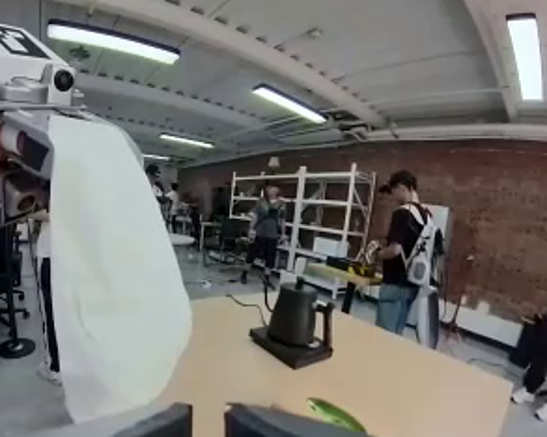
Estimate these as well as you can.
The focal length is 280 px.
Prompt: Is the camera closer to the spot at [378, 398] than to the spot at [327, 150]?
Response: Yes.

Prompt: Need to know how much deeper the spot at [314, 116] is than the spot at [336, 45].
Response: 3.3 ft.

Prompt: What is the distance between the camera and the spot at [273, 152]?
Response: 19.4 ft.

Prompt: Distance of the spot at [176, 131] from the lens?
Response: 18.0 ft.

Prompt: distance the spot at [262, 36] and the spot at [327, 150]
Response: 9.1 ft.

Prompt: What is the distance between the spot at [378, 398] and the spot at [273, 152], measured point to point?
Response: 18.5 ft.

